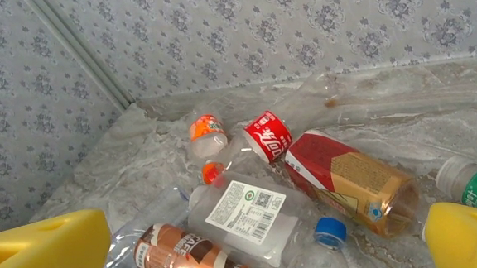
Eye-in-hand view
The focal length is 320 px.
Q1. If the items were listed from top to bottom as they appear in the image, would the red-and-gold bottle at 349,178 come after the blue-capped bottle at 329,232?
A1. No

Q2. Seen from the camera, does reaching the white-labelled bottle at 247,211 from its left put the hand between the red-and-gold bottle at 349,178 and the white-labelled bottle at 247,211?
A2. No

Q3. If the robot was trying to centre the blue-capped bottle at 329,232, did its aim overshoot to the right?
A3. No

Q4. If you trim the photo inward from its right edge, which gets cut off first, the red-and-gold bottle at 349,178 or the white-labelled bottle at 247,211?
A4. The red-and-gold bottle

